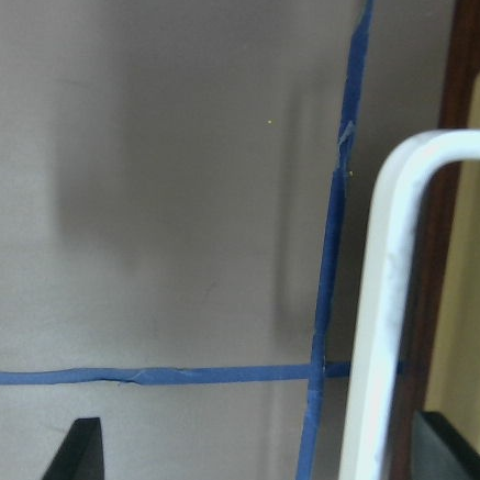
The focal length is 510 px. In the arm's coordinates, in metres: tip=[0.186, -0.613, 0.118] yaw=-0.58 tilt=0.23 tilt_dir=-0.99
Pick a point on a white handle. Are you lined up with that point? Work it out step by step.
White handle: pixel (388, 308)
Spot straight below the gripper: (189, 301)
Error right in the picture ≈ 0.033 m
Error up in the picture ≈ 0.043 m
Picture right, in the arm's axes = (cos(yaw), sin(yaw)) = (cos(-0.58), sin(-0.58)) = (0.836, -0.548)
Picture up, in the arm's axes = (-sin(yaw), cos(yaw)) = (0.548, 0.836)
Move = error right × picture right + error up × picture up = 0.033 × (0.836, -0.548) + 0.043 × (0.548, 0.836) = (0.051, 0.018) m
Goal = tip + move = (0.186, -0.613) + (0.051, 0.018) = (0.237, -0.595) m
Distance to move = √(0.051² + 0.018²) = 0.054 m
Lined up (within 0.02 m)? 0.054 ≥ 0.02, so no
